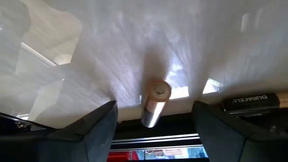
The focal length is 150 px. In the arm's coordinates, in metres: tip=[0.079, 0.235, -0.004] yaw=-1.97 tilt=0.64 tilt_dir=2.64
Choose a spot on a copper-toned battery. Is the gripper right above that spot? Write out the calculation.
Copper-toned battery: pixel (151, 112)
Spot straight below the gripper: (157, 105)
Offset right in the picture ≈ -0.004 m
Offset up in the picture ≈ 0.007 m (measured in the arm's xy plane; from this camera angle, the point appears below the landing spot)
Picture right, in the arm's axes = (cos(yaw), sin(yaw)) = (cos(-1.97), sin(-1.97)) = (-0.389, -0.921)
Picture up, in the arm's axes = (-sin(yaw), cos(yaw)) = (0.921, -0.389)
Move = offset right × picture right + offset up × picture up = -0.004 × (-0.389, -0.921) + 0.007 × (0.921, -0.389) = (0.008, 0.001) m
Goal = tip + move = (0.079, 0.235) + (0.008, 0.001) = (0.087, 0.236) m
Length of the move = √(0.008² + 0.001²) = 0.008 m
Lined up (within 0.02 m)? 0.008 < 0.02, so yes
